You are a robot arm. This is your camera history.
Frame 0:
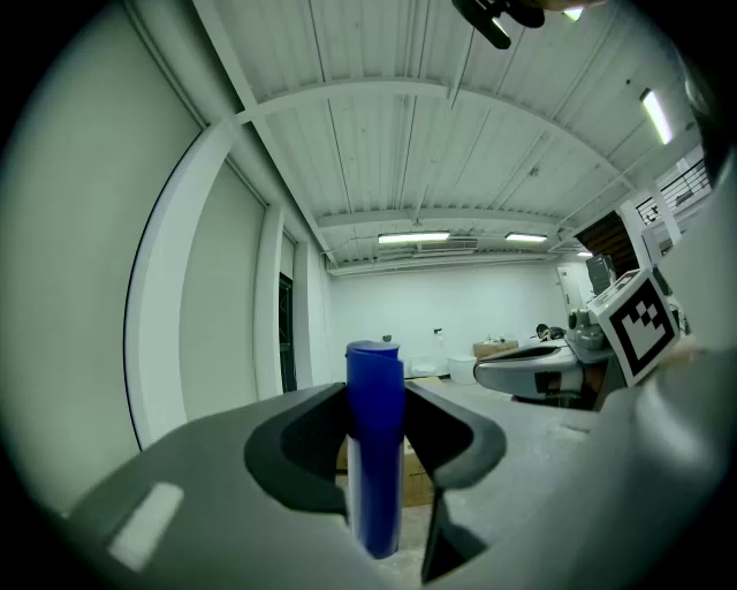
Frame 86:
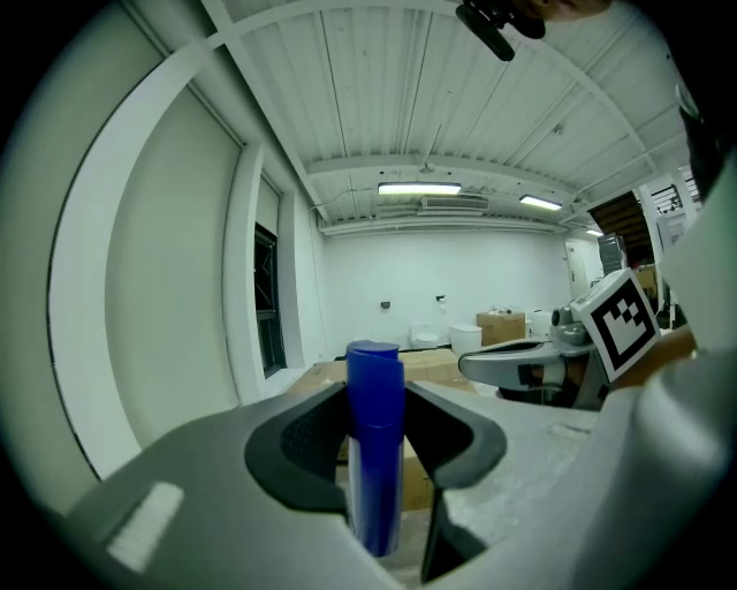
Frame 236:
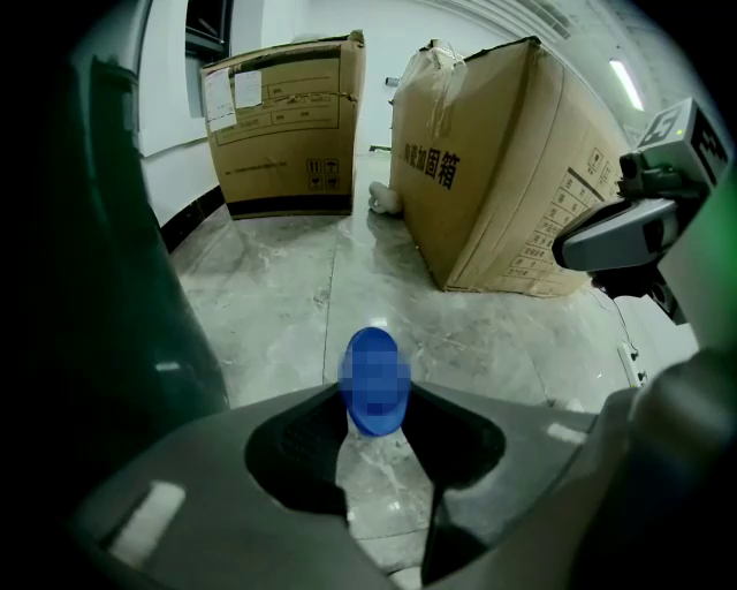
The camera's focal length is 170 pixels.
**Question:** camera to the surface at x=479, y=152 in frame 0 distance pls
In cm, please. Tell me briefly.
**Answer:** It's about 138 centimeters away.

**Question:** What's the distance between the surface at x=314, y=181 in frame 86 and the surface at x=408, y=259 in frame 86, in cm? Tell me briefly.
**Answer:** Looks like 195 centimeters.

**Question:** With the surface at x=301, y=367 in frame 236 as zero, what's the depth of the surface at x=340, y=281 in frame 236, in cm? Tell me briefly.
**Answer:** Roughly 12 centimeters.

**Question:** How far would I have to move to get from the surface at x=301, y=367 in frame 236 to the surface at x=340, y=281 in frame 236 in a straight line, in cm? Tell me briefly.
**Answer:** It's about 18 centimeters.

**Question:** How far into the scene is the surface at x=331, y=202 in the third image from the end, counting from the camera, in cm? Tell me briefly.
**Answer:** Estimated at 204 centimeters.

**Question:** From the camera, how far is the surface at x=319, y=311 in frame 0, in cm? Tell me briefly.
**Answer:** 252 centimeters or so.

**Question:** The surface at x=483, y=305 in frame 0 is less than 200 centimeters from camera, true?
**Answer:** No

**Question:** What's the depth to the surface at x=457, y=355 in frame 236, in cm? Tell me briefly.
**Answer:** About 27 centimeters from the camera.

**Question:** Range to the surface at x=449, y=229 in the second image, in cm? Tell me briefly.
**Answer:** It's roughly 300 centimeters from the lens.

